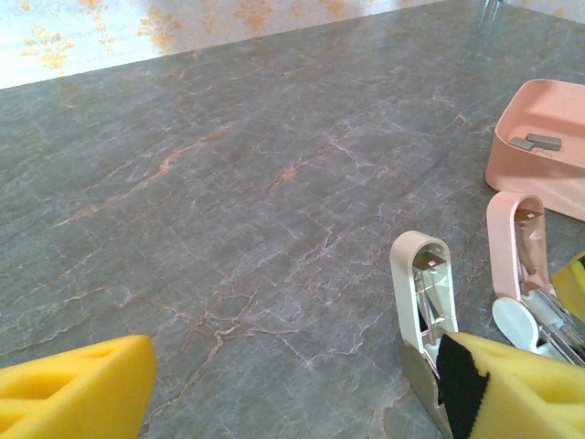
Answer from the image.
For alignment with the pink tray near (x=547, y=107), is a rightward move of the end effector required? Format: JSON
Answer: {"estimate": true}
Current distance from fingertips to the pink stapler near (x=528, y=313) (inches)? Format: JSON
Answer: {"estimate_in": 5.8}
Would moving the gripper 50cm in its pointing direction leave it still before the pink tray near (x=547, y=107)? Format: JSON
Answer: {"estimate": false}
